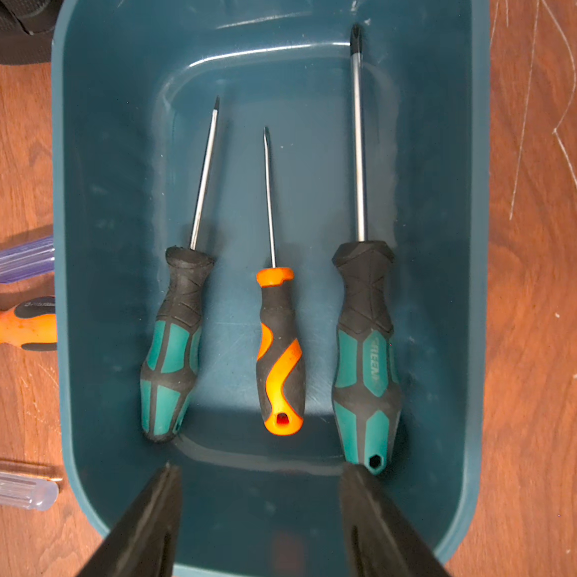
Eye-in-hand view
(1) What planar move lines the claw up with the storage box at <79, 208>, no forward motion? (Unit: cm)
Solution: Shift it 8.5 cm left and 5.4 cm up.
(2) Q: how far are the fingertips from the short teal screwdriver at <171, 354>? (Unit: cm)
Solution: I estimate 9.6 cm.
(3) I need the approach-axis distance from the fingertips to the storage box at <79, 208>. (Unit: cm)
Solution: I'd say 8.8 cm.
(4) Looking at the image, is the long teal screwdriver at <366, 354> situated on the gripper's left or right?
Solution: Pretty sure it's right.
(5) how far is the long teal screwdriver at <366, 354> in front of gripper along the direction its pointing
(Unit: cm)
Solution: Roughly 6.6 cm ahead of the tips.
